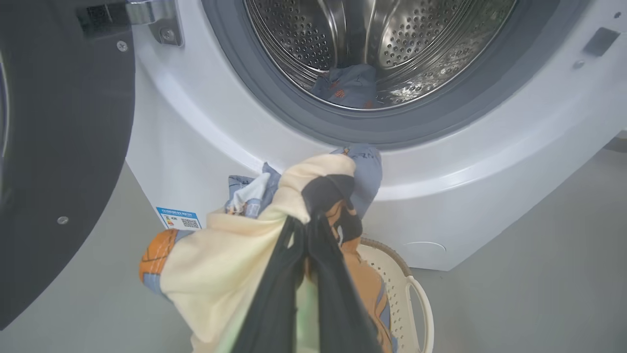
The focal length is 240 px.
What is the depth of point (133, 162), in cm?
30.8
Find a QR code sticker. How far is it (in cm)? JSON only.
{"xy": [190, 223], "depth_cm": 40.9}
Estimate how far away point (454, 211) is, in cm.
35.0
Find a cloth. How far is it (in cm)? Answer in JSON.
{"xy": [345, 86], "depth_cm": 48.3}
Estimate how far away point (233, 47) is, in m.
0.225
